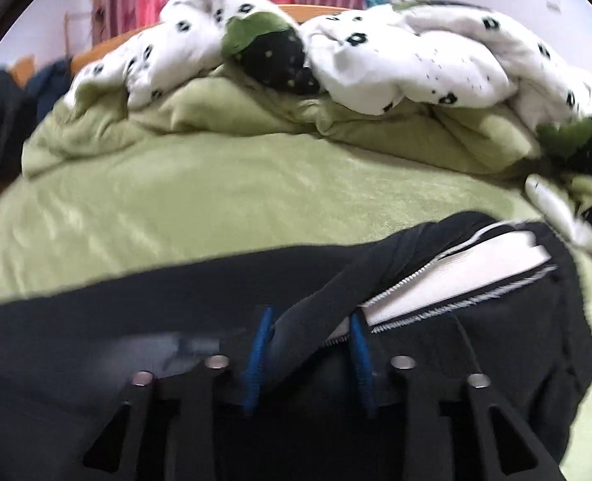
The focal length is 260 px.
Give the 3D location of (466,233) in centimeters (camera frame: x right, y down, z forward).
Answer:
(13.5, -0.6, 17.3)

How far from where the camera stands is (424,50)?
0.217 metres

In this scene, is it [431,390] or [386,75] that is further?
[386,75]

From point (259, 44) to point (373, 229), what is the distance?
0.313 metres

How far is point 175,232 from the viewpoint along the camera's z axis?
0.230m

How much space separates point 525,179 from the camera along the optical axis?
302 millimetres

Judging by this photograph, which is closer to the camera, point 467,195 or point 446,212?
point 446,212

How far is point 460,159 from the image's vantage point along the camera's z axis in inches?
12.84

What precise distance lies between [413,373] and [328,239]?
0.162 meters

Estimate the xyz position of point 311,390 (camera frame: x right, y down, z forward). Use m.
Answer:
(0.006, 0.069, 0.105)

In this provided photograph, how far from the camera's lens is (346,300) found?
0.402 ft

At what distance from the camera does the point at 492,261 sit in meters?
0.149

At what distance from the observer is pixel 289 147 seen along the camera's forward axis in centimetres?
35.0

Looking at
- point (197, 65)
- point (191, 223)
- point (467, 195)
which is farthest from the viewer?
point (197, 65)

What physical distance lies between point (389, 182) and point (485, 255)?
0.167 metres

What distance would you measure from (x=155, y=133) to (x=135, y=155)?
0.062 meters

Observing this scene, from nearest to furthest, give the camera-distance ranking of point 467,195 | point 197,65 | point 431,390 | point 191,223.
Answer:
point 431,390 < point 191,223 < point 467,195 < point 197,65

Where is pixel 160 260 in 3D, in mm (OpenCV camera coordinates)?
(-121, 17, 206)

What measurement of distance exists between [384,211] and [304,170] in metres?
0.112

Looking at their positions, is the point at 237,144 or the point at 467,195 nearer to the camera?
the point at 467,195

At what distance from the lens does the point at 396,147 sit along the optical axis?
342mm

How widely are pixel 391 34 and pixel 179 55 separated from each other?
32.0cm

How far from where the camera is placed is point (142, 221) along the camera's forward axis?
9.58 inches
